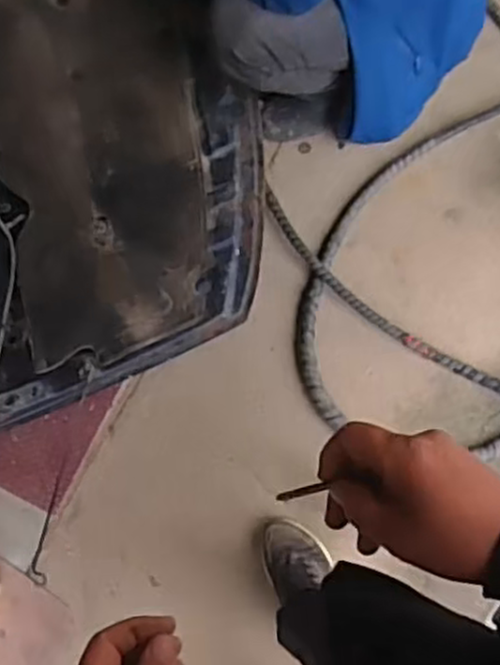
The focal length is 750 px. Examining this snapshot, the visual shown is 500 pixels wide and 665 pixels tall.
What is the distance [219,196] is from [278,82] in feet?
0.850

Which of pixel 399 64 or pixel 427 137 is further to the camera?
pixel 427 137

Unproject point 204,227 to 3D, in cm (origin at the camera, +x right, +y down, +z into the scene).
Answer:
(-8.9, -19.7, 144.4)

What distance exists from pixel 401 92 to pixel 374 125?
70 millimetres

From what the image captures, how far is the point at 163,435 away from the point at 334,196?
591 mm

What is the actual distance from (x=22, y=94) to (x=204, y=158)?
416 mm

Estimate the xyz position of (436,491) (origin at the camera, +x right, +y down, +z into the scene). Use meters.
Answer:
(0.104, 0.090, 0.425)

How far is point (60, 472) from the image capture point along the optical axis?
4.708 ft

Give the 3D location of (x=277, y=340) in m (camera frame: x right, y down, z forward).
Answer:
(0.050, 0.019, 1.477)

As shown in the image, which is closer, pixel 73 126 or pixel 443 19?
pixel 443 19

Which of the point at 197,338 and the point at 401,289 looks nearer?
the point at 197,338

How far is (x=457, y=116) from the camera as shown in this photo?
1.619 m

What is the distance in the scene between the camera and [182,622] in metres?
1.371

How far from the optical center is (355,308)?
149.2 centimetres

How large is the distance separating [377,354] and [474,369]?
18.1 cm

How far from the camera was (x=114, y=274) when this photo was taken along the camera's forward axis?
1414mm

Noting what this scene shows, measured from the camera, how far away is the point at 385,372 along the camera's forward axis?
145.2 centimetres

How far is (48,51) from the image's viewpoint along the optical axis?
1562 millimetres

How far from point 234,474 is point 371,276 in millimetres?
476

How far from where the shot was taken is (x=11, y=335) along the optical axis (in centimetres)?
141.9

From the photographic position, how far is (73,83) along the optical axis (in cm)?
154.9
